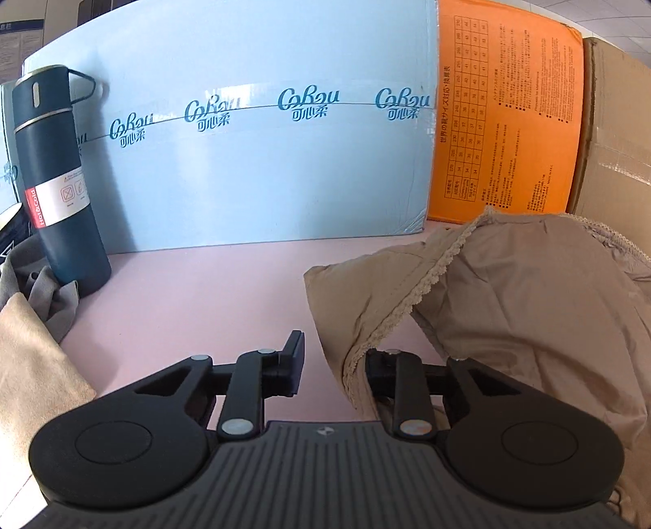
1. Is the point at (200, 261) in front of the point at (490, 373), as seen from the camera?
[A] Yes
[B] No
B
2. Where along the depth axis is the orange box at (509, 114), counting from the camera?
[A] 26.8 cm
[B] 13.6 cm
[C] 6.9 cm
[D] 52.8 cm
A
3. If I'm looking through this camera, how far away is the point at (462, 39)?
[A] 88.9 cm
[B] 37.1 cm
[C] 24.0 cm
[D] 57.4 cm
C
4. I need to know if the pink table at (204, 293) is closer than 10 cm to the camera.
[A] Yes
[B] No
B
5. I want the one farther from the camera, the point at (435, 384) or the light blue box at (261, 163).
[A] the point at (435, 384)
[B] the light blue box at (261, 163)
B
